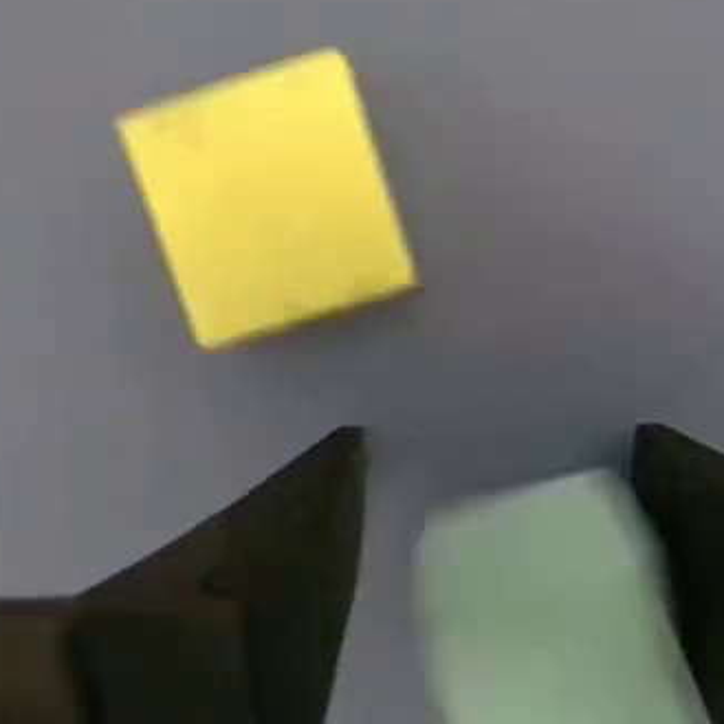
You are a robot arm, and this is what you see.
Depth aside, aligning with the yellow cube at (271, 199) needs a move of 30 mm to the left and 39 mm up.
